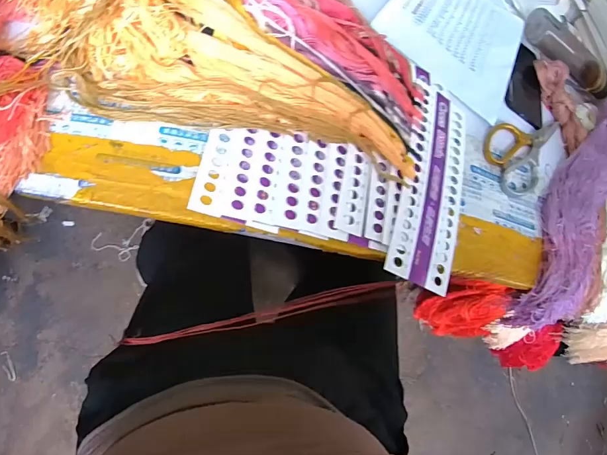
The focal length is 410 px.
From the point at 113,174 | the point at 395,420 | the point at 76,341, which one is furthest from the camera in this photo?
the point at 76,341

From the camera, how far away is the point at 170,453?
225 millimetres

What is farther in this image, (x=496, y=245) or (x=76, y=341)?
(x=76, y=341)

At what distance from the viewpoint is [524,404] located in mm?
1514

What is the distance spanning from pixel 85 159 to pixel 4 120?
91 mm

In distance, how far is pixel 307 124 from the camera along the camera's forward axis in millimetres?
408

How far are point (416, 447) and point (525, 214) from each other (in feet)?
3.42

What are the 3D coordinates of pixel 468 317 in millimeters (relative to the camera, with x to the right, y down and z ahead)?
(397, 199, 887)

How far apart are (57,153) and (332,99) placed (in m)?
0.28

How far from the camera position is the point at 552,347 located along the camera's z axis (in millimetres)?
866

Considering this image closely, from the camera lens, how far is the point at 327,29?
0.42 metres

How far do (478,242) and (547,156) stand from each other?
24.0cm

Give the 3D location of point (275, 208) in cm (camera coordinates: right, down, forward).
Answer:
(-2.6, -1.8, 38.5)

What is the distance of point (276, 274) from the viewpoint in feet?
3.70

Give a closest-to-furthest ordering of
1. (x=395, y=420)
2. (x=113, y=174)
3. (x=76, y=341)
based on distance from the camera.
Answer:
(x=113, y=174) → (x=395, y=420) → (x=76, y=341)

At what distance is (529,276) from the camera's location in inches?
18.64

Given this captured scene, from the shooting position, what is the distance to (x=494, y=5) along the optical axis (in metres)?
0.62

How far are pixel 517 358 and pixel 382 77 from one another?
2.684 ft

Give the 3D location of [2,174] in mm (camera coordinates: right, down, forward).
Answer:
(-275, -53, 301)

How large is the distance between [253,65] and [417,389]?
1139 mm

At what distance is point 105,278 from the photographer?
0.91 meters

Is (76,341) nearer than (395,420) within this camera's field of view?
No

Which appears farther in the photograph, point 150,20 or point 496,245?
point 496,245
